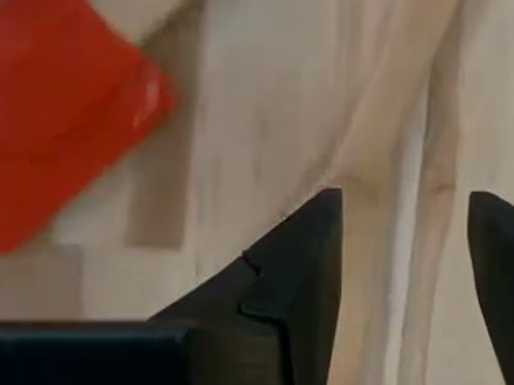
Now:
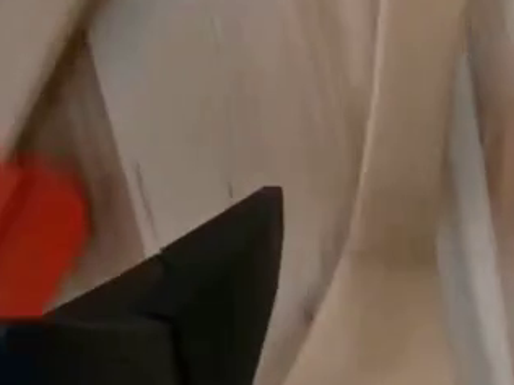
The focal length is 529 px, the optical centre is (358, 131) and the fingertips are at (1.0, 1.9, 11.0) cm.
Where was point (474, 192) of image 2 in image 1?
[413, 161]
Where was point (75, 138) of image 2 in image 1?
[177, 55]
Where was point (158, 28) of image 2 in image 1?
[248, 9]
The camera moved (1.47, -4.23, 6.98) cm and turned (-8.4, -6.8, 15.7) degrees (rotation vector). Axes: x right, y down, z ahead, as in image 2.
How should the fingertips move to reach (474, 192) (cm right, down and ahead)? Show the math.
In image 1: (413, 161)
Lens distortion: small
Without the rotation = (413, 161) rotated by (8.4, 6.8, -15.7) degrees = (473, 59)
Disparity in y = 59 - 192 = -133 px
Pixels from centre = 59 - 131 = -72 px
Depth = (focal length · move down - pixels from centre · move ahead) / disparity = (529 · (-4.23) - (-72) · 6.98) / (-133) = (-2237.67 - (-502.56)) / (-133) = -1735.11 / (-133) = 13.0 cm
Right of the camera = (x - centre x) · depth / focal length = (474 - 358) · 13.0 / 529 = 2.9 cm
Down from the camera = (y - centre y) · depth / focal length = (192 - 131) · 13.0 / 529 = 1.5 cm
From the fingertips = (right, down, depth) - fingertips = (2.9, 1.5, 13.0) - (1.0, 1.9, 11.0) = (1.9, -0.4, 2.0) cm
Between the fingers? no
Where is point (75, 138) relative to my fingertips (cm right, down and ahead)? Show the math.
In image 1: (177, 55)
Lens distortion: small
Without the rotation = (177, 55) rotated by (8.4, 6.8, -15.7) degrees = (217, 22)
Disparity in x = 217 - 75 = 142 px
Pixels from centre = 217 - 358 = -141 px
Depth = (focal length · move right - pixels from centre · move ahead) / disparity = (529 · 1.47 - (-141) · 6.98) / 142 = (777.63 - (-984.18)) / 142 = 1761.81 / 142 = 12.4 cm
Right of the camera = (x - centre x) · depth / focal length = (75 - 358) · 12.4 / 529 = -6.6 cm
Down from the camera = (y - centre y) · depth / focal length = (138 - 131) · 12.4 / 529 = 0.2 cm
From the fingertips = (right, down, depth) - fingertips = (-6.6, 0.2, 12.4) - (1.0, 1.9, 11.0) = (-7.6, -1.7, 1.4) cm
Between the fingers? no
